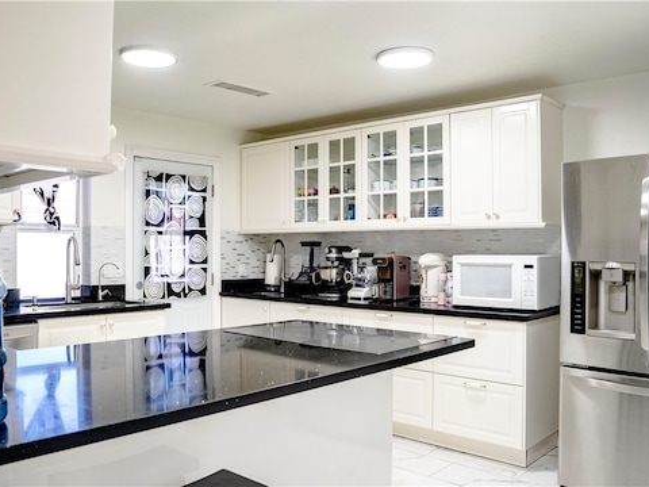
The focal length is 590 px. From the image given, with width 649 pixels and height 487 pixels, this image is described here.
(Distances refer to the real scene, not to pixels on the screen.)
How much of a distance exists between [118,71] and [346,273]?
2.24 metres

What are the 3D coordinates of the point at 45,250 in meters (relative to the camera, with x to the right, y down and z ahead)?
(-1.99, 0.05, 4.06)

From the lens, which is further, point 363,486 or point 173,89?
point 173,89

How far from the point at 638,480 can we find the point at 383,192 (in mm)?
2349

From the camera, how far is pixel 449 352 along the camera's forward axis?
2.12m

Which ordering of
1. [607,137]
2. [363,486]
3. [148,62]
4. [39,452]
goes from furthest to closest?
[607,137] > [148,62] > [363,486] > [39,452]

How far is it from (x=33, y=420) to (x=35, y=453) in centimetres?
15

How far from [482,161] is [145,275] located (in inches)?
104

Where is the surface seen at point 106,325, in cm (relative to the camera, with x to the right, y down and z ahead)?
(-141, 53, 370)

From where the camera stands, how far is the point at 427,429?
12.5 feet

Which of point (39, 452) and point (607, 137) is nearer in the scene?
point (39, 452)

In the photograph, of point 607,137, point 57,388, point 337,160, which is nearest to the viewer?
point 57,388

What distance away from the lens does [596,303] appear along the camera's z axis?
3059 millimetres

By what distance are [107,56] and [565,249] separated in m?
2.70

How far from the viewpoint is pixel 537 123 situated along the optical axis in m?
3.64

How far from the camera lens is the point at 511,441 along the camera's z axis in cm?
349

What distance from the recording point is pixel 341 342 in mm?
2145

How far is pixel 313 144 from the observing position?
4789 mm

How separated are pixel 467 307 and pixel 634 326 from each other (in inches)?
41.7

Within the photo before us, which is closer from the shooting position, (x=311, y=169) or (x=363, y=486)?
(x=363, y=486)

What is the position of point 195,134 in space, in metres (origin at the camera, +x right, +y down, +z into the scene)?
(-1.09, -0.92, 4.88)

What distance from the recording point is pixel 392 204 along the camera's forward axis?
14.2 ft

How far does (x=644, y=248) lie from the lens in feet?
9.40
